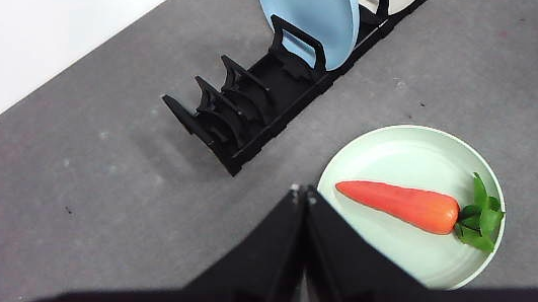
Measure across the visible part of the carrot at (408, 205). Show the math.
Real size ~ 13.9 cm
Endpoints: (335, 185), (456, 218)
Size in the image = sqrt((456 - 335)**2 + (218 - 185)**2) = 125 px
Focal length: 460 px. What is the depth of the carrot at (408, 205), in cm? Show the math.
Depth = focal length * real size / size in the image = 460 * 13.9 / 125 = 51.2 cm
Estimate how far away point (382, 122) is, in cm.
60.4
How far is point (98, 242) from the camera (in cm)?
59.1
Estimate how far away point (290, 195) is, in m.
0.125
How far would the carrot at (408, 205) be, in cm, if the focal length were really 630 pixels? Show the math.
Depth = focal length * real size / size in the image = 630 * 13.9 / 125 = 70.1 cm
